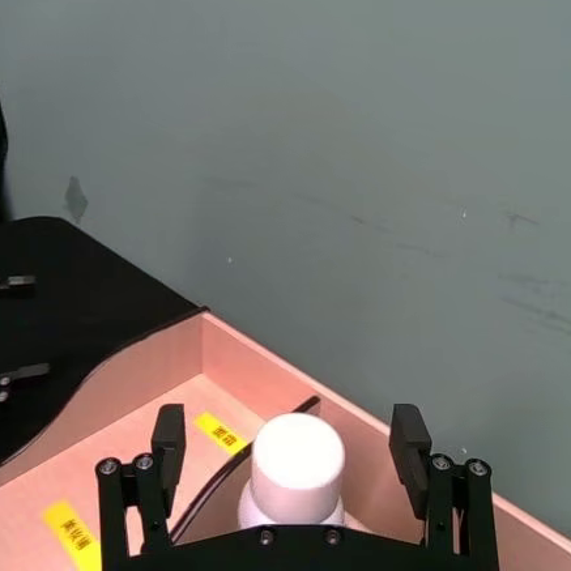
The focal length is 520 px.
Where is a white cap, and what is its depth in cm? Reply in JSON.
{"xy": [298, 450], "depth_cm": 19.4}
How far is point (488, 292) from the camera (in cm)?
37.4
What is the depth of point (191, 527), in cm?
24.5
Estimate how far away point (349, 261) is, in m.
0.455
